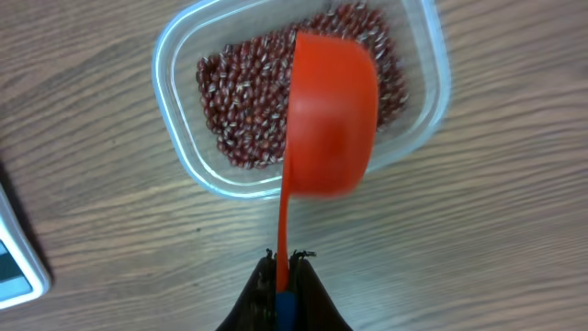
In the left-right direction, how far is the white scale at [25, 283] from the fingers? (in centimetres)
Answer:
22.6 cm to the left
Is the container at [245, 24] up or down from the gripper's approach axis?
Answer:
up
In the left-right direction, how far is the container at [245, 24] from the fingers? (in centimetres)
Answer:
3.3 cm to the left
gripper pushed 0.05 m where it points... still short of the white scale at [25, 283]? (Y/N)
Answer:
Y
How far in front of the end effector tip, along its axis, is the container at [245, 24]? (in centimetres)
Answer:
15.6 cm
